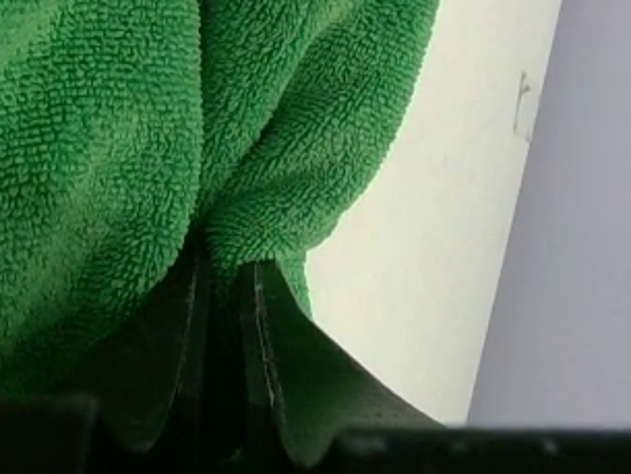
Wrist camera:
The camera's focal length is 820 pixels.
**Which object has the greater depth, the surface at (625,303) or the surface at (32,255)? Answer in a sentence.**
That would be the surface at (625,303).

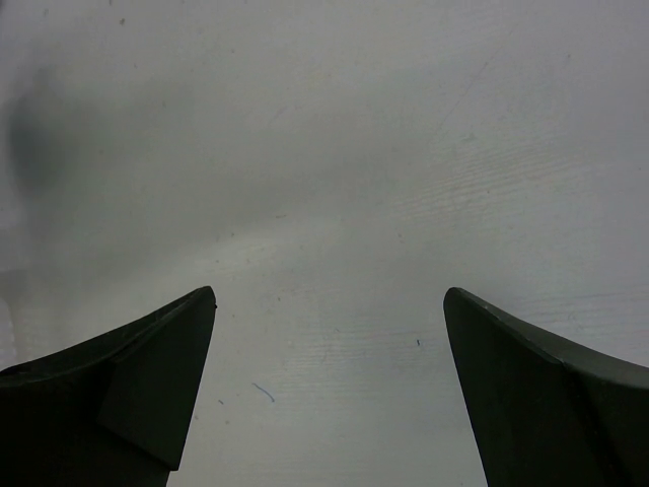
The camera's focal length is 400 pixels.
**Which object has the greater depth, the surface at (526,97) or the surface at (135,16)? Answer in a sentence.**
That would be the surface at (135,16).

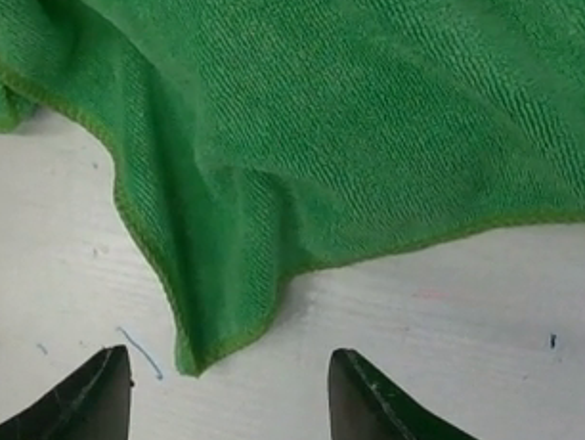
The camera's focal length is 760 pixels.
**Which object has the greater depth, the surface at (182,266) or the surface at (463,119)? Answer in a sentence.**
That would be the surface at (182,266).

